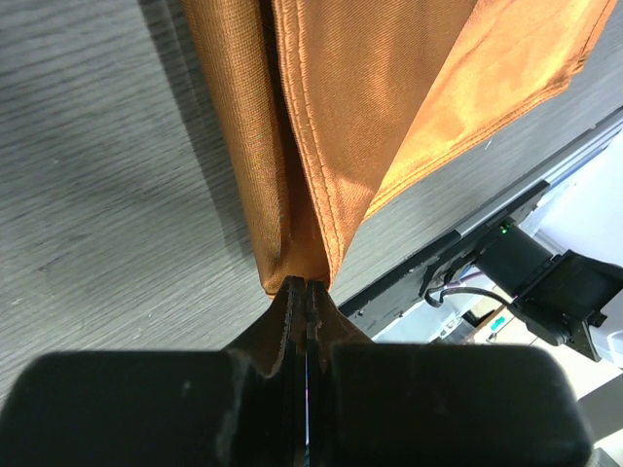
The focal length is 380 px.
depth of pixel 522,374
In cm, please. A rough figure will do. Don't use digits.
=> three centimetres
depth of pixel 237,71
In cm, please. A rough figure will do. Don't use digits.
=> nine centimetres
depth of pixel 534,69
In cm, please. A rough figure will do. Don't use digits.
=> twenty-one centimetres
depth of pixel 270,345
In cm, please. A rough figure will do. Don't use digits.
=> eight centimetres
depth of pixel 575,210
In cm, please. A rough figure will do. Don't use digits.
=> sixty-six centimetres
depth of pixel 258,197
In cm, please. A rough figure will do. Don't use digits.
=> thirteen centimetres
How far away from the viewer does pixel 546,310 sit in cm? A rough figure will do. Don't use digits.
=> thirty-six centimetres
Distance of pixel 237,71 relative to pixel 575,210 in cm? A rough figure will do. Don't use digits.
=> seventy-four centimetres
